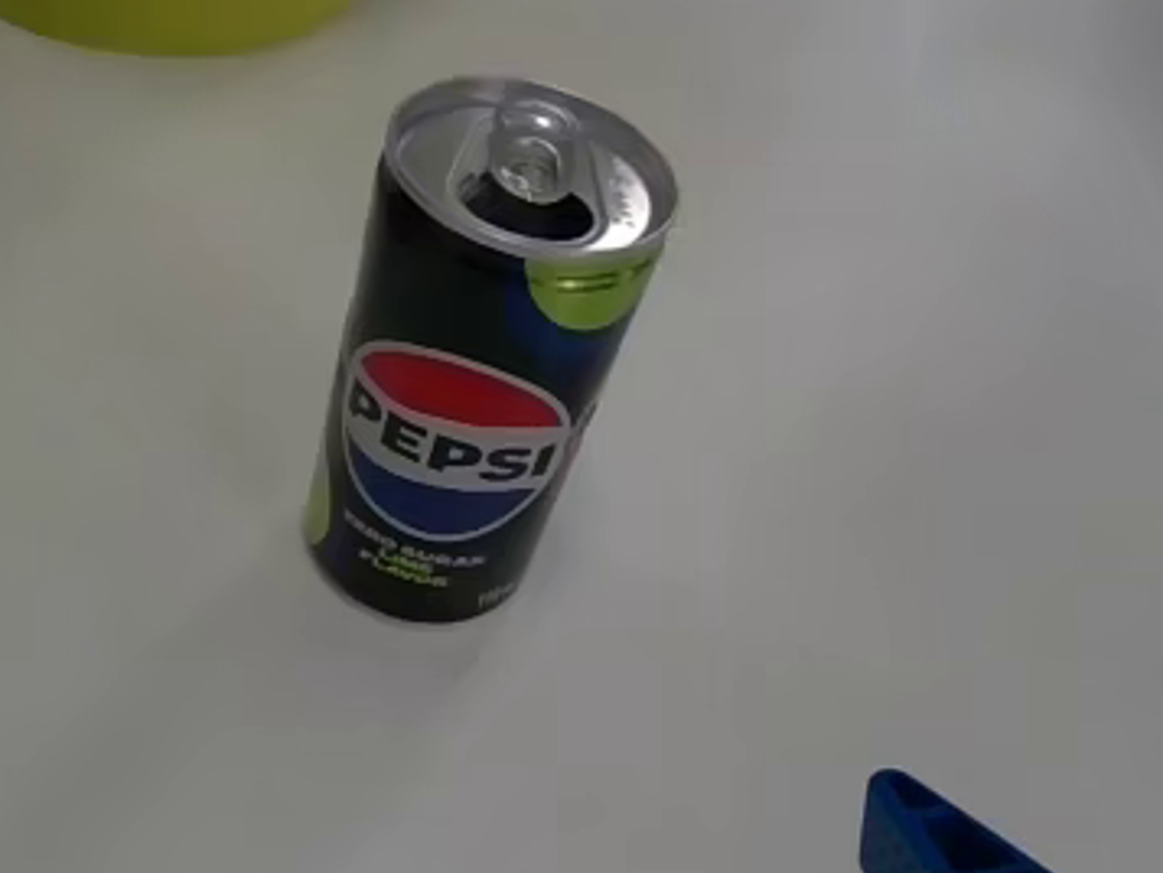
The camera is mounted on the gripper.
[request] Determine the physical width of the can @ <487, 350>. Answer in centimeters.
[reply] 4.9 centimeters
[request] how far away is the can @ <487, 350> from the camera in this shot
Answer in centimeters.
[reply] 21.9 centimeters
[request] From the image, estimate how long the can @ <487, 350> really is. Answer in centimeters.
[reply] 11.2 centimeters
